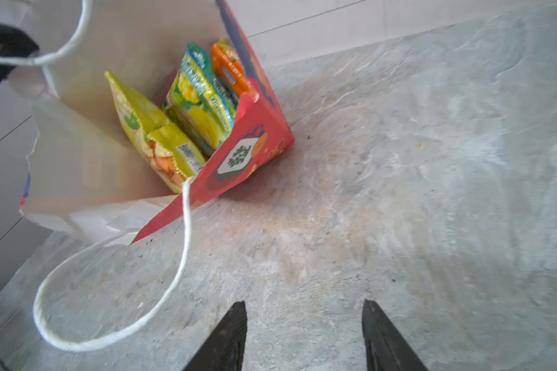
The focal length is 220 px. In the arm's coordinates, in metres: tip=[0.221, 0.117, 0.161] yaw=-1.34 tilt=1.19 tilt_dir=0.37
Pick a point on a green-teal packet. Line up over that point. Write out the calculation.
Green-teal packet: at (198, 105)
Spot straight below the gripper: (356, 354)
Error right in the image ≈ -0.122 m
Error up in the image ≈ 0.207 m
Image right, in the arm's axes = (cos(yaw), sin(yaw)) = (cos(-1.34), sin(-1.34)) = (0.229, -0.973)
Image up, in the arm's axes = (-sin(yaw), cos(yaw)) = (0.973, 0.229)
Move = error right × image right + error up × image up = -0.122 × (0.229, -0.973) + 0.207 × (0.973, 0.229) = (0.173, 0.166) m
Target = tip + move = (0.221, 0.117) + (0.173, 0.166) = (0.394, 0.283) m
Length of the move = √(0.173² + 0.166²) = 0.240 m
Already lined up (within 0.02 m)? 0.240 ≥ 0.02, so no
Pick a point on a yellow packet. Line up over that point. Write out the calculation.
Yellow packet: at (156, 133)
Spot straight below the gripper: (356, 354)
Error right in the image ≈ -0.158 m
Error up in the image ≈ 0.172 m
Image right, in the arm's axes = (cos(yaw), sin(yaw)) = (cos(-1.34), sin(-1.34)) = (0.229, -0.973)
Image up, in the arm's axes = (-sin(yaw), cos(yaw)) = (0.973, 0.229)
Move = error right × image right + error up × image up = -0.158 × (0.229, -0.973) + 0.172 × (0.973, 0.229) = (0.131, 0.193) m
Target = tip + move = (0.221, 0.117) + (0.131, 0.193) = (0.352, 0.310) m
Length of the move = √(0.131² + 0.193²) = 0.233 m
Already lined up (within 0.02 m)? 0.233 ≥ 0.02, so no
